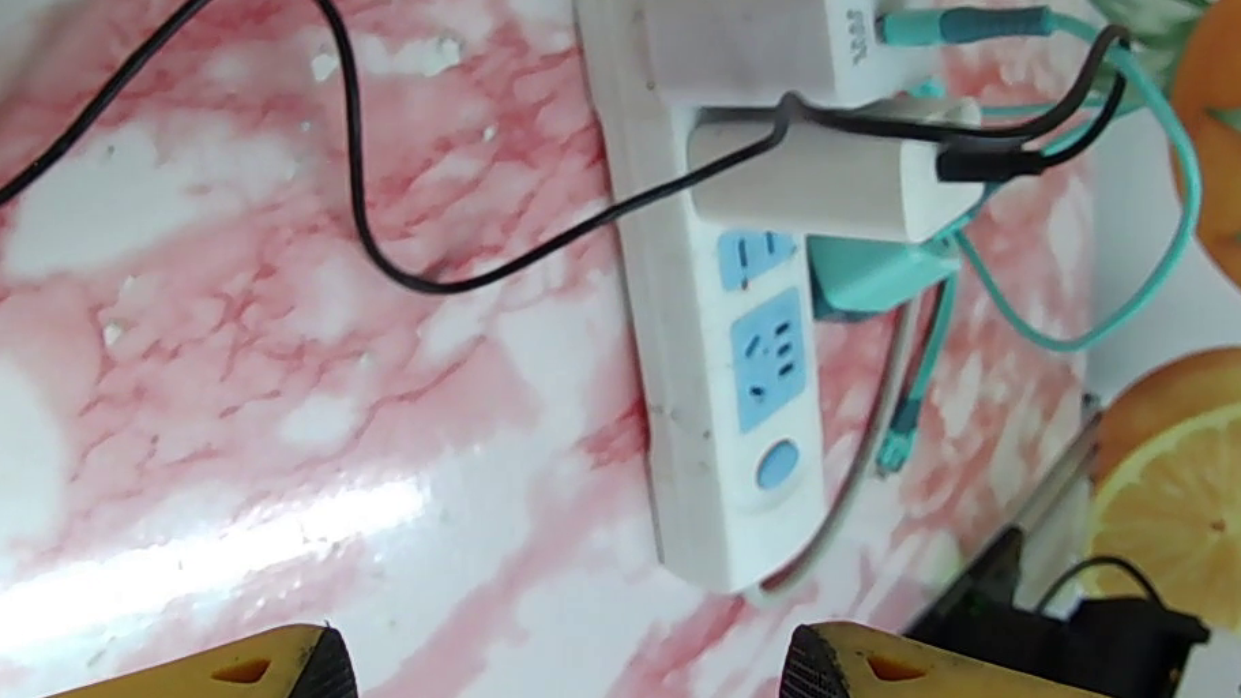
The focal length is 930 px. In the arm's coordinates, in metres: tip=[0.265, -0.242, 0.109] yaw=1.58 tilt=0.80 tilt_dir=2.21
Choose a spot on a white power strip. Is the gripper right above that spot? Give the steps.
White power strip: pixel (684, 387)
Spot straight below the gripper: (180, 430)
Offset right in the picture ≈ 0.127 m
Offset up in the picture ≈ -0.005 m (measured parallel to the ground, though from here the point appears above the landing spot)
Picture right, in the arm's axes = (cos(yaw), sin(yaw)) = (cos(1.58), sin(1.58)) = (-0.009, 1.000)
Picture up, in the arm's axes = (-sin(yaw), cos(yaw)) = (-1.000, -0.009)
Move = offset right * picture right + offset up * picture up = 0.127 * (-0.009, 1.000) + (-0.005) * (-1.000, -0.009) = (0.004, 0.127) m
Goal = tip + move = (0.265, -0.242) + (0.004, 0.127) = (0.269, -0.115) m
Distance to move = sqrt(0.004^2 + 0.127^2) = 0.127 m
Lined up (within 0.02 m)? 0.127 >= 0.02, so no
